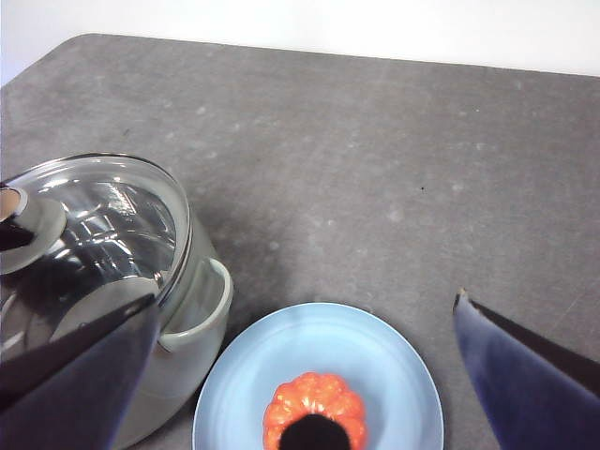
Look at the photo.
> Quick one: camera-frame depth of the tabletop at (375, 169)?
About 21.4 in.
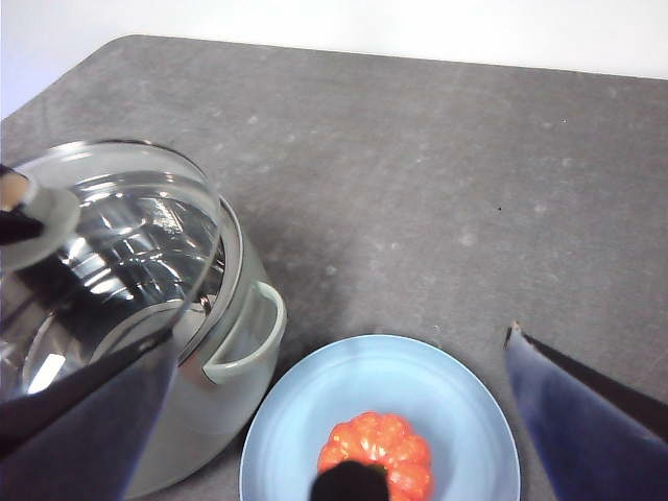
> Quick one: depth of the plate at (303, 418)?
About 15.2 in.
